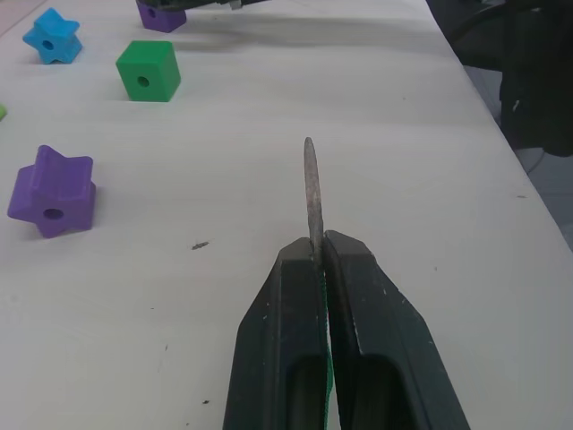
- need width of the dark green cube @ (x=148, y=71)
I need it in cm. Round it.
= 4
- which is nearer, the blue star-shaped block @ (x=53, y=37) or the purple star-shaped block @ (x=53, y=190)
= purple star-shaped block
